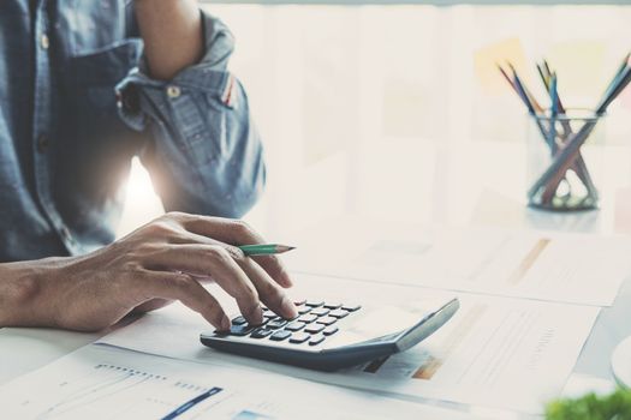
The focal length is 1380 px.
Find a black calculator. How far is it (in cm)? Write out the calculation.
Pixel: (333, 333)
Edges: (206, 345), (456, 311)
Apparent size = sqrt((456 - 206)**2 + (345 - 311)**2) = 252 px
True size ~ 15.8 cm
Depth = focal length * true size / apparent size = 1380 * 15.8 / 252 = 86.5 cm
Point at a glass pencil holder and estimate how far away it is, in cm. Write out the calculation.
Pixel: (564, 160)
Edges: (558, 210), (570, 109)
Apparent size = sqrt((570 - 558)**2 + (210 - 109)**2) = 102 px
True size ~ 9.3 cm
Depth = focal length * true size / apparent size = 1380 * 9.3 / 102 = 125.8 cm
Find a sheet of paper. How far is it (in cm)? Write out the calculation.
Pixel: (428, 370)
Edges: (100, 341), (579, 352)
Apparent size = sqrt((579 - 100)**2 + (352 - 341)**2) = 479 px
True size ~ 30.2 cm
Depth = focal length * true size / apparent size = 1380 * 30.2 / 479 = 87.0 cm
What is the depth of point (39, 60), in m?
1.188
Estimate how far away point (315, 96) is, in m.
1.720
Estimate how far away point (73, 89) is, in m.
1.223
